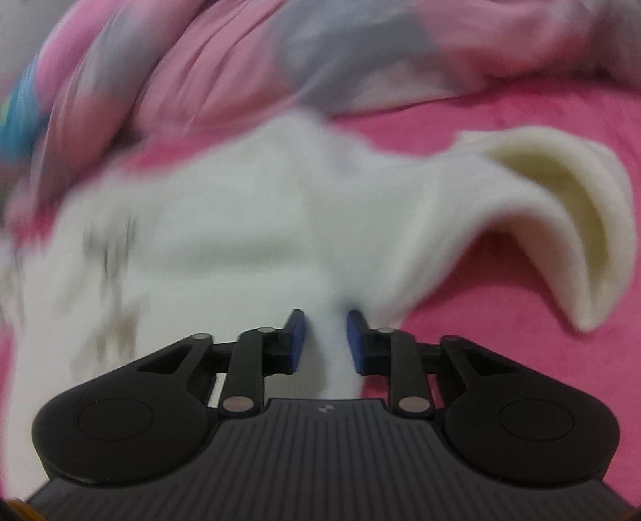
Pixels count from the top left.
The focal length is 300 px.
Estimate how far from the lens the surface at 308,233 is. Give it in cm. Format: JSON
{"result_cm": 16.1}
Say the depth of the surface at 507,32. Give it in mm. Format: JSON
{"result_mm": 158}
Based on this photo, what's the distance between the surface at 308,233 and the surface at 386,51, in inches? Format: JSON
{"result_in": 6.4}
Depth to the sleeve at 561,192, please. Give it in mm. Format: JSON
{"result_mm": 115}
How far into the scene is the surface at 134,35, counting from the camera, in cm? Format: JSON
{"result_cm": 26.7}
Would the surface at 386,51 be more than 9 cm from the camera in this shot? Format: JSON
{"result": true}
